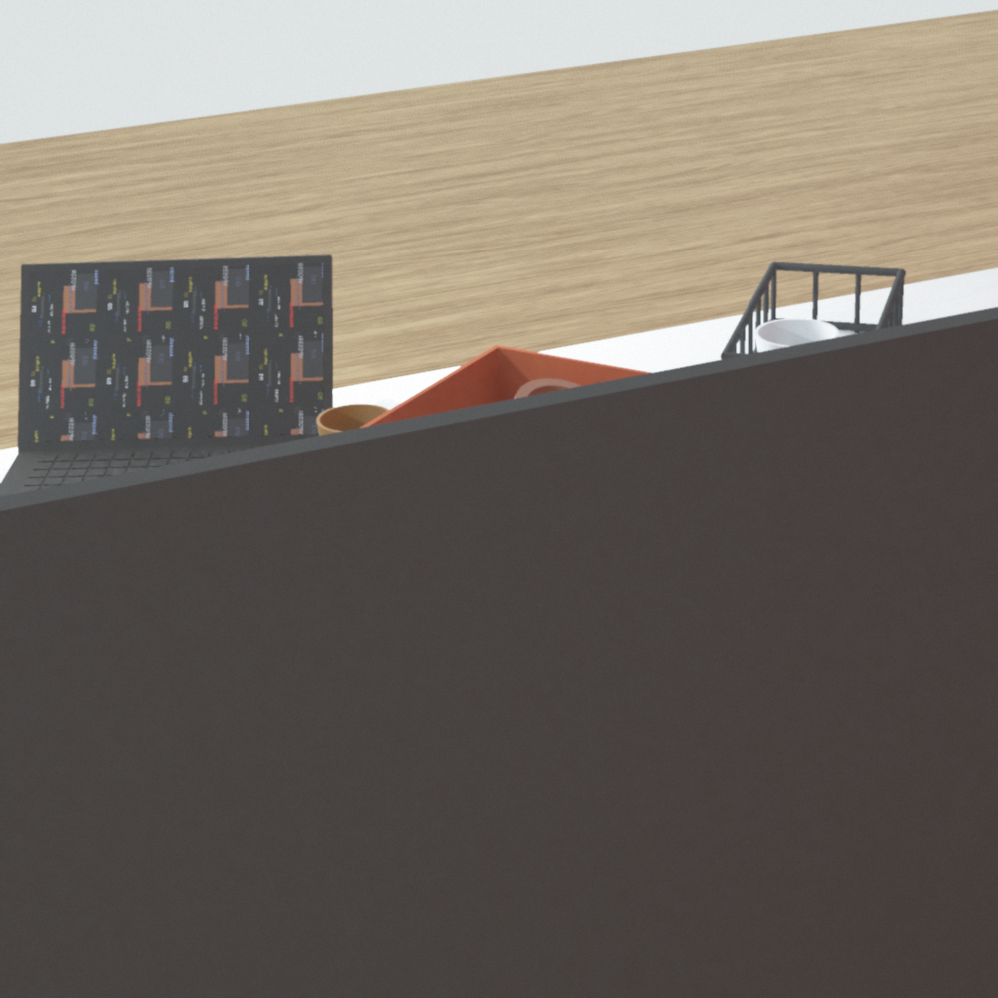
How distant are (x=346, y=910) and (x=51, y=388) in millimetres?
875

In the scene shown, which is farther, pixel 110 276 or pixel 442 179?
pixel 442 179

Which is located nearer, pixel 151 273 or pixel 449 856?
pixel 449 856

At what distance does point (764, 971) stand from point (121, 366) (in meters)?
0.93

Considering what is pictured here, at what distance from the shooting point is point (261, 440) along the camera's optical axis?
6.777 feet

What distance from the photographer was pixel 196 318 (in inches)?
82.26

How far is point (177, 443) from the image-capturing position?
81.45 inches

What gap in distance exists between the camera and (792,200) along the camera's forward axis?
5.28 metres

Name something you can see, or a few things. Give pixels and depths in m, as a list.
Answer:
- laptop [167,362]: 2.083 m

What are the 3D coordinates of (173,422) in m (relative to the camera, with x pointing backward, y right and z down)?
(-2.072, -0.325, -0.076)

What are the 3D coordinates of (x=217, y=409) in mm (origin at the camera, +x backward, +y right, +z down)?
(-2072, -282, -89)

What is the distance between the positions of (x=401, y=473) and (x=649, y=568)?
19.6 cm

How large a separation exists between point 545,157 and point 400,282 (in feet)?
3.61

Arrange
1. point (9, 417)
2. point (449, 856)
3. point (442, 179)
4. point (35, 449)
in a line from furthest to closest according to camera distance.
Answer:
point (442, 179) → point (9, 417) → point (35, 449) → point (449, 856)

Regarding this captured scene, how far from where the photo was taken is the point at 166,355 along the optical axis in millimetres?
2084

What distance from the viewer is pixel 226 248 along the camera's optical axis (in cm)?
510.0

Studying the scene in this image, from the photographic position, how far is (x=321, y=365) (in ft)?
6.81

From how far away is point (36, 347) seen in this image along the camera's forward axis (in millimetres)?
2091
